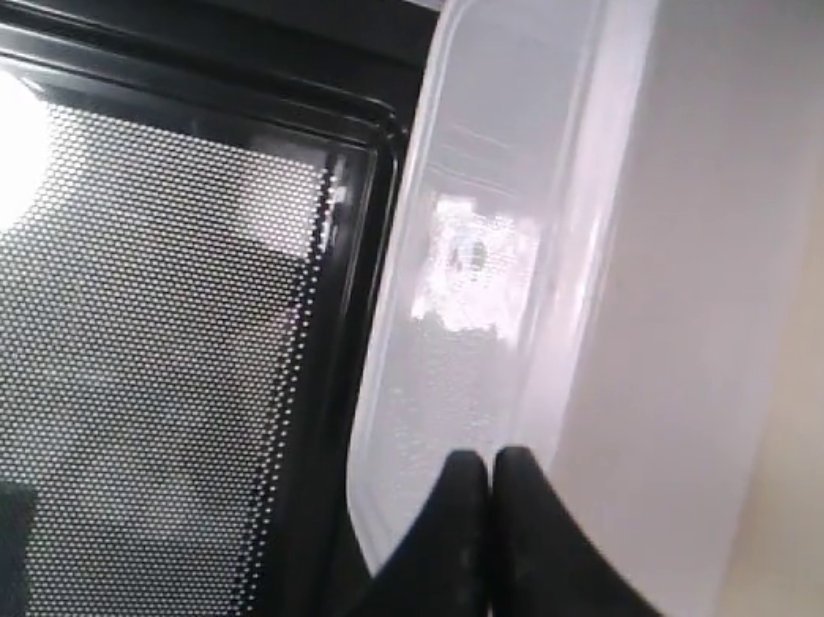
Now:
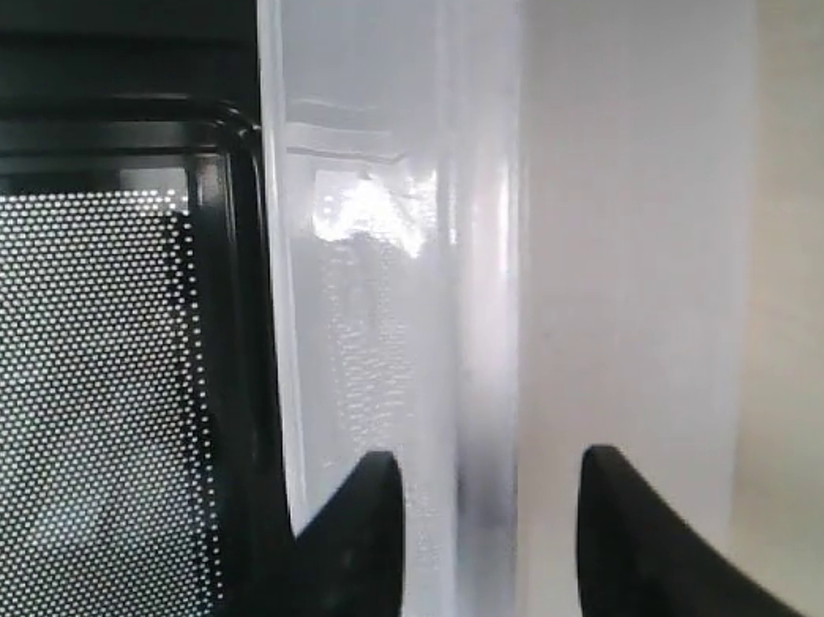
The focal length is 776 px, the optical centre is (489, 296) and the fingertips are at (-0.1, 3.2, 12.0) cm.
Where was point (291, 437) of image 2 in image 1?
[364, 404]
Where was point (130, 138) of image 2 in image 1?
[297, 116]
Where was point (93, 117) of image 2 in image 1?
[273, 93]
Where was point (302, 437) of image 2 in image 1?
[375, 402]
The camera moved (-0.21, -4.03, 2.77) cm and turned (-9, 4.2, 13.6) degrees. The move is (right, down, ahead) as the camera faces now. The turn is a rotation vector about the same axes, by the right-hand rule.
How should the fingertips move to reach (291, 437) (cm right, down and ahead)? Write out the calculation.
Same point in image 1: (364, 404)
Lens distortion: small
Corrected for the turn = (364, 404) rotated by (9, -4.2, -13.6) degrees = (322, 316)
Parallax in y = 316 - 437 = -121 px
Pixels from centre = 316 - 296 = 20 px
Depth = (focal length * move down - pixels from centre * move ahead) / parallax = (776 * (-4.03) - 20 * 2.77) / (-121) = (-3127.28 - 55.4) / (-121) = -3182.68 / (-121) = 26.3 cm
Right of the camera = (x - centre x) * depth / focal length = (291 - 489) * 26.3 / 776 = -6.7 cm
Down from the camera = (y - centre y) * depth / focal length = (437 - 296) * 26.3 / 776 = 4.8 cm
From the fingertips = (right, down, depth) - fingertips = (-6.7, 4.8, 26.3) - (-0.1, 3.2, 12.0) = (-6.6, 1.6, 14.3) cm
Between the fingers? no
